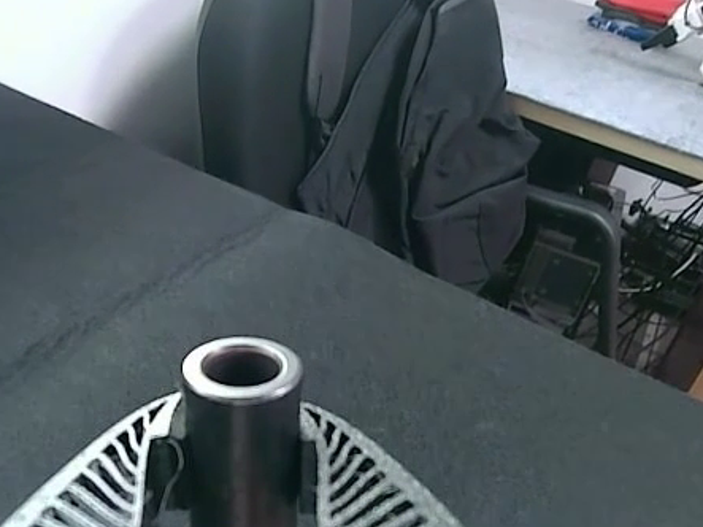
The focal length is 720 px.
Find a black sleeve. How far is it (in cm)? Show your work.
Pixel: (242, 483)
Endpoints: (184, 454), (300, 454)
Size in pixels = 300 - 184 = 116 px
True size ≈ 2.0 cm
Distance = focal length * true size / size in pixels = 720 * 2.0 / 116 = 12.4 cm
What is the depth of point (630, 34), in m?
1.42
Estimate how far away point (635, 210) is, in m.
1.68
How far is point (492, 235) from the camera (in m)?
0.91
